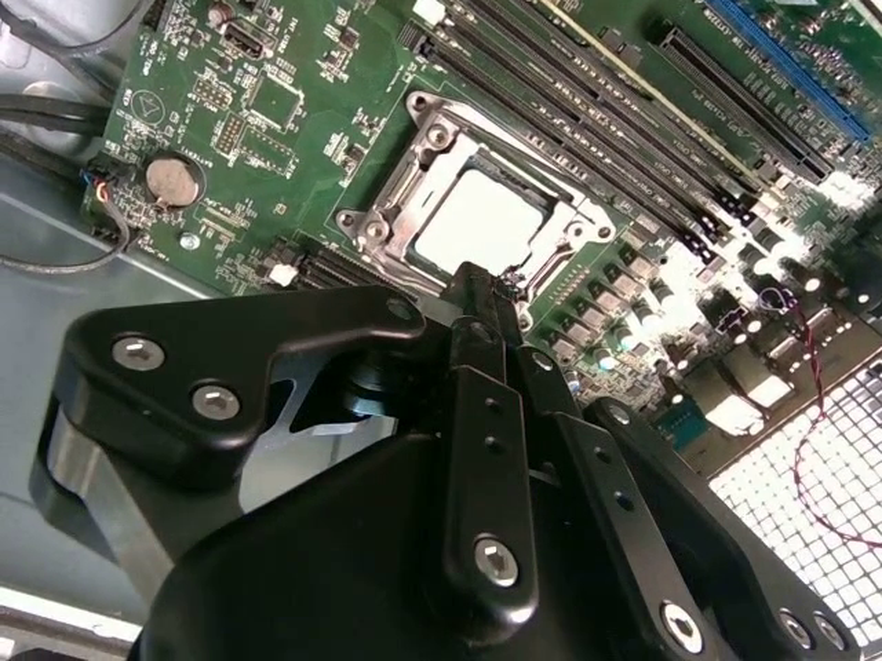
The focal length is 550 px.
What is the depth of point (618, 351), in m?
0.269
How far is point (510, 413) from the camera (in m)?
0.093
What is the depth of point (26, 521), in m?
0.138
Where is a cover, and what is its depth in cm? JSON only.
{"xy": [412, 174], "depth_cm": 21.3}
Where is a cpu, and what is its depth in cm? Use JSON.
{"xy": [483, 221], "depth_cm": 22.2}
